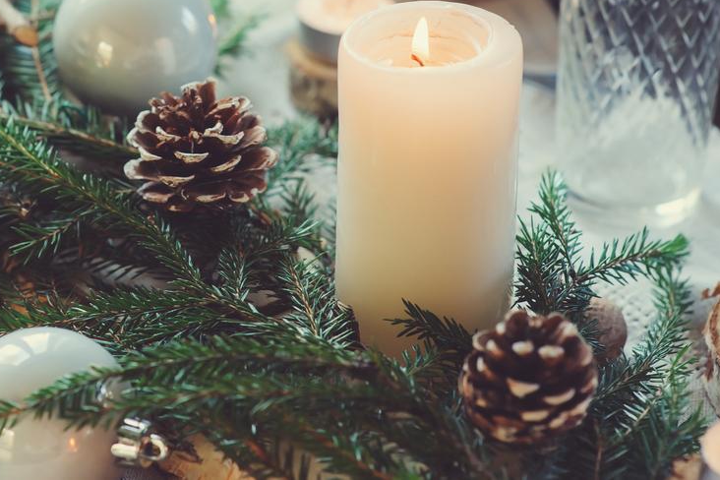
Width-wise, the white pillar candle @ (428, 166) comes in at 5.5cm.
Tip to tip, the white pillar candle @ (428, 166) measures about 10.7cm.
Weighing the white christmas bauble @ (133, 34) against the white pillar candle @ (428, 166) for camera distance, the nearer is the white pillar candle.
